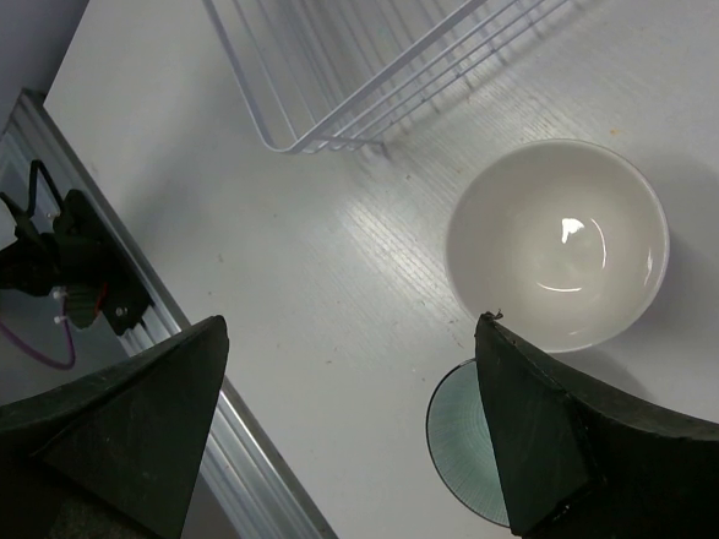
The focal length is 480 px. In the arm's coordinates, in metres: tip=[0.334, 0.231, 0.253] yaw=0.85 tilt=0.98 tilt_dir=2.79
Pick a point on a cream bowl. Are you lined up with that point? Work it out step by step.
Cream bowl: pixel (559, 234)
Where the gripper would land, going straight down: (497, 300)
Offset right in the image ~ 0.031 m
Offset up in the image ~ 0.043 m
Image right, in the arm's axes = (cos(yaw), sin(yaw)) = (cos(0.85), sin(0.85)) = (0.660, 0.751)
Image up, in the arm's axes = (-sin(yaw), cos(yaw)) = (-0.751, 0.660)
Move = offset right * image right + offset up * image up = 0.031 * (0.660, 0.751) + 0.043 * (-0.751, 0.660) = (-0.012, 0.052) m
Goal = tip + move = (0.334, 0.231) + (-0.012, 0.052) = (0.322, 0.283) m
Distance to move = sqrt((-0.012)**2 + 0.052**2) = 0.053 m
Lined up (within 0.02 m)? 0.053 >= 0.02, so no
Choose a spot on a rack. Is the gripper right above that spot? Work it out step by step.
Rack: pixel (336, 58)
Where the gripper would land, going straight down: (497, 300)
Offset right in the image ~ -0.158 m
Offset up in the image ~ 0.211 m
Image right, in the arm's axes = (cos(yaw), sin(yaw)) = (cos(0.85), sin(0.85)) = (0.660, 0.751)
Image up, in the arm's axes = (-sin(yaw), cos(yaw)) = (-0.751, 0.660)
Move = offset right * image right + offset up * image up = -0.158 * (0.660, 0.751) + 0.211 * (-0.751, 0.660) = (-0.263, 0.021) m
Goal = tip + move = (0.334, 0.231) + (-0.263, 0.021) = (0.071, 0.252) m
Distance to move = sqrt((-0.263)**2 + 0.021**2) = 0.264 m
Lined up (within 0.02 m)? 0.264 >= 0.02, so no
